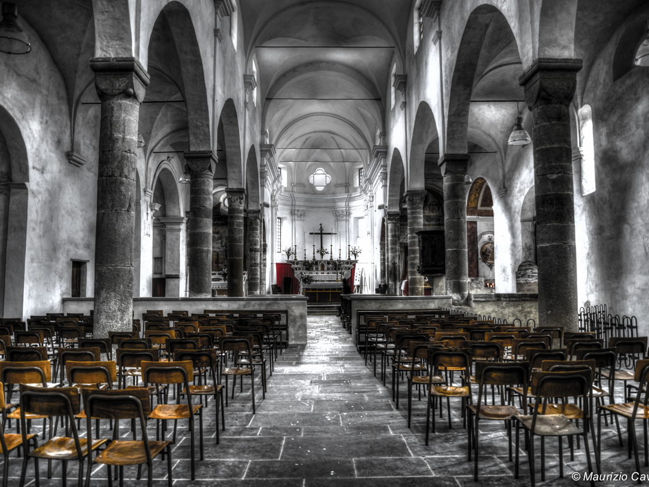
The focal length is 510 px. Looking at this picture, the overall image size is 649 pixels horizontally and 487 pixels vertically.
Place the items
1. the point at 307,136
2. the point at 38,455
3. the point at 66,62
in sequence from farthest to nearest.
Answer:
the point at 307,136 → the point at 66,62 → the point at 38,455

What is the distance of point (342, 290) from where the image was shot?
2791 centimetres

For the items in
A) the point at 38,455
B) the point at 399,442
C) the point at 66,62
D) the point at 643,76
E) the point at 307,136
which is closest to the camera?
the point at 38,455

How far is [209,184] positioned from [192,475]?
10865 millimetres

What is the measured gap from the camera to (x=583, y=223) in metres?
13.6

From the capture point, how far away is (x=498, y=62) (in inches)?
579

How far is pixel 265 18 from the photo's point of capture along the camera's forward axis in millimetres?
19339

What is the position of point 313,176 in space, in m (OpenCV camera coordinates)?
(-0.83, -5.02, 38.22)

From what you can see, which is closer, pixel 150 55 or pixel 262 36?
pixel 150 55

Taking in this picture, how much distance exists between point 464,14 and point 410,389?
32.3 ft

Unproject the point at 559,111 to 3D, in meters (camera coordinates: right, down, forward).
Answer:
(3.63, -2.05, 7.92)

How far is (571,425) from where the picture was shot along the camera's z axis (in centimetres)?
375

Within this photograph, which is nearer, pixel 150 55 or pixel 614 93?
pixel 614 93

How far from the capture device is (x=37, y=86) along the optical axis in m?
12.8

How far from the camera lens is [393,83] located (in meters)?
21.3

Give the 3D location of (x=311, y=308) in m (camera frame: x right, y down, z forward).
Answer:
(-0.65, 3.17, 24.78)

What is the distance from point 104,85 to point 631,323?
36.3ft

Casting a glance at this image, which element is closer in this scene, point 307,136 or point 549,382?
point 549,382

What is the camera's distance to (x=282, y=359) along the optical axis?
972cm

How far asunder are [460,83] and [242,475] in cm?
1160

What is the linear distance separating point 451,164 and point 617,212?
419 cm

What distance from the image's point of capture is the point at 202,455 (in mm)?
4127

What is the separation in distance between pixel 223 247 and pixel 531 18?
26278 mm
